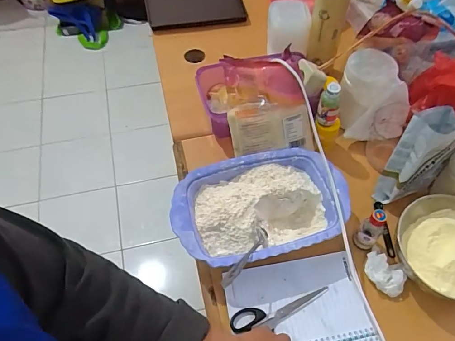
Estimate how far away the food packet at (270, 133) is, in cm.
60.4
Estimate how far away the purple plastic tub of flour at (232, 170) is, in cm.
58.0
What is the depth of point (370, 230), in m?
0.543
